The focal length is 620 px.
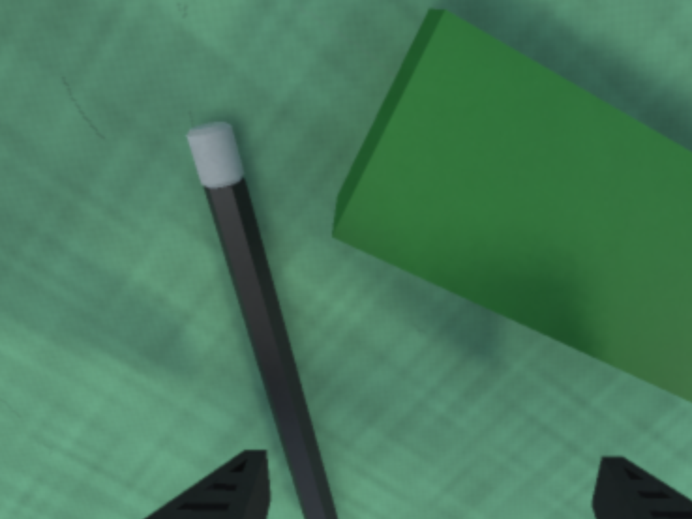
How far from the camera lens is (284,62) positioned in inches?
4.95

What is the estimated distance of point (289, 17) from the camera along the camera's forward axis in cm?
12.3

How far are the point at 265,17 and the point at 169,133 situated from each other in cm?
3.1

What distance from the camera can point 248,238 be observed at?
0.131 meters

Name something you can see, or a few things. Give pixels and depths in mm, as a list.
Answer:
- pencil [263, 321]: 138 mm
- block [606, 235]: 109 mm

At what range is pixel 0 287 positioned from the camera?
146mm

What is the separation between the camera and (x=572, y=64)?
124 millimetres

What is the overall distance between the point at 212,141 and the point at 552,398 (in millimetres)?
102

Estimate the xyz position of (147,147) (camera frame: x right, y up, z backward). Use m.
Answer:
(-0.041, 0.023, -0.133)

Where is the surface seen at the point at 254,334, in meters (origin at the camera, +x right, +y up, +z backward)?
(-0.020, -0.017, -0.139)

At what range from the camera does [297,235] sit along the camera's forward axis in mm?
139

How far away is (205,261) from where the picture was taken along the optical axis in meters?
0.142

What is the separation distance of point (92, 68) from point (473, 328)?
0.322 ft

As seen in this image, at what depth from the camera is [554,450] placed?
16.0 cm
